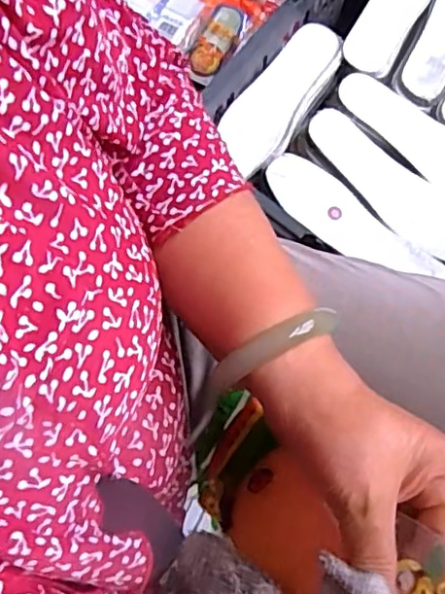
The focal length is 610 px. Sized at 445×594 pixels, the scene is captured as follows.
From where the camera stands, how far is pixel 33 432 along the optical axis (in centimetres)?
22.8

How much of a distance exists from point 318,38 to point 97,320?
0.56m

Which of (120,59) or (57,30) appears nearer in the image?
(57,30)

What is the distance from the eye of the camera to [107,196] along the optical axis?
26.8cm

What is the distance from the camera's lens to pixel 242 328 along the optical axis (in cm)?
30.7

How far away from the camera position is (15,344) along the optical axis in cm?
21.8

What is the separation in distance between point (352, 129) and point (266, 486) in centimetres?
45.6

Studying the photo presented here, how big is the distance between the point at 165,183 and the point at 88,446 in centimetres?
14.5

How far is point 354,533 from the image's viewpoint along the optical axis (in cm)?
27.6

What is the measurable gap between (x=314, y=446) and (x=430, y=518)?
6.1 cm

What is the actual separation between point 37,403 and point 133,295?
65 mm

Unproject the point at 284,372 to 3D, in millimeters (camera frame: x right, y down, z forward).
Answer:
(30, 36, 298)

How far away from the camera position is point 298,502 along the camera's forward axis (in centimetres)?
33.6

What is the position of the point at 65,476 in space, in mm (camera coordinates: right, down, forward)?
(-62, 70, 244)

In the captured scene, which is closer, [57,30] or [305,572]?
[57,30]

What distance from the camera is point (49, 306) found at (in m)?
0.23

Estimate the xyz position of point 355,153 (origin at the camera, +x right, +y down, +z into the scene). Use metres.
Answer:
(0.146, -0.159, 0.669)

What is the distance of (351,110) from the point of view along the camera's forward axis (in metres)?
0.68

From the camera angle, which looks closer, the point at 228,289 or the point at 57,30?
the point at 57,30

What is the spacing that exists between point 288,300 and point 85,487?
130 millimetres

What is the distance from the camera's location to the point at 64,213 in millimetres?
235
